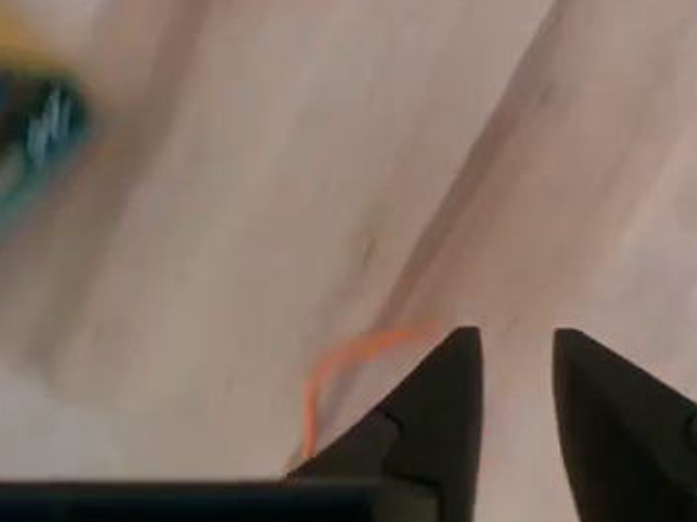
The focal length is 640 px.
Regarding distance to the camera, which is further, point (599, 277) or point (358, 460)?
point (599, 277)

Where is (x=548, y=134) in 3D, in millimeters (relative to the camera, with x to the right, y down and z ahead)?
(51, -32, 155)

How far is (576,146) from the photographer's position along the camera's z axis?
15.4cm

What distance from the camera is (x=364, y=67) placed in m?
0.156

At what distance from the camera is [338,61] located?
0.156 metres

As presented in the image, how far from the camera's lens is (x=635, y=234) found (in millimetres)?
157

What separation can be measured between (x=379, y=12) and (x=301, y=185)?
0.046 meters

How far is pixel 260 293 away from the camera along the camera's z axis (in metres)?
0.167

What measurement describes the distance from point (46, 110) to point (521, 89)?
0.362 ft

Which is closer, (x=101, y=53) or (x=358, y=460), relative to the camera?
(x=358, y=460)

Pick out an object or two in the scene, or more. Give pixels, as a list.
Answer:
- orange band (344, 373)

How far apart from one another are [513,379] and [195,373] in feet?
0.269

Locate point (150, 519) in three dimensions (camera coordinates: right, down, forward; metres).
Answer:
(-0.011, 0.014, 0.037)

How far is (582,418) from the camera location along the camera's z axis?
8.2 cm

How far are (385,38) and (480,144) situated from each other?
0.113 ft

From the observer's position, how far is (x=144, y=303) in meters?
0.169

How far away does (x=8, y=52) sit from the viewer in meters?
0.145

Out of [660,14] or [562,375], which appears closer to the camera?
[562,375]
